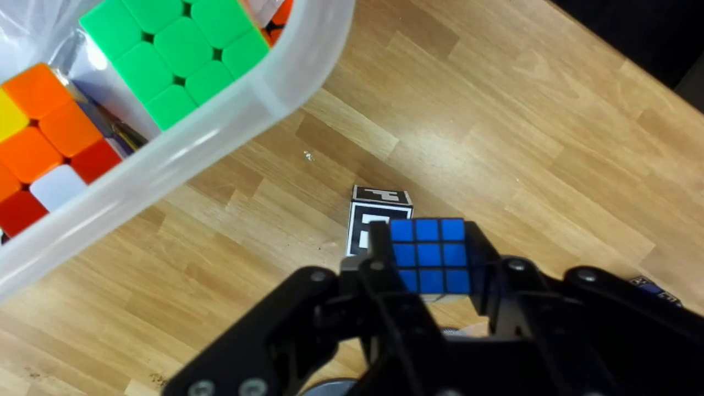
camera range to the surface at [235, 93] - 0.111 m
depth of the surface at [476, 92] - 0.390 m
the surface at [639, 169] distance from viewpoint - 0.397 m
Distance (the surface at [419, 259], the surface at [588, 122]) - 0.328 m
